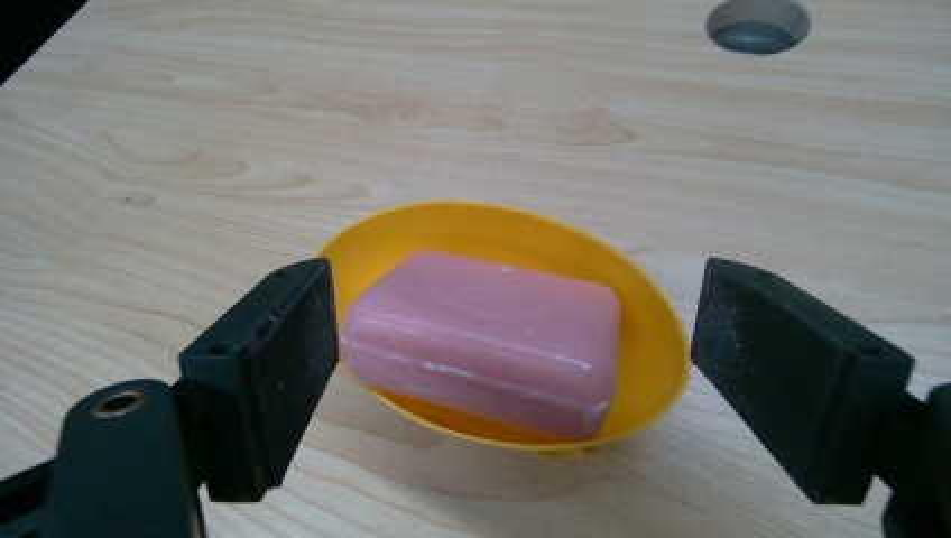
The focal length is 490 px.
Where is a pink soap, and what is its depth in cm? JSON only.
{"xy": [481, 337], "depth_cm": 13.1}
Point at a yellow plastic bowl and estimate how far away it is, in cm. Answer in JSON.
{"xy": [490, 232], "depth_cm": 17.4}
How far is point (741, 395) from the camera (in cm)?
8.6
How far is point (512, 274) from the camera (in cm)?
15.8
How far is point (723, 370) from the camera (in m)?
0.091
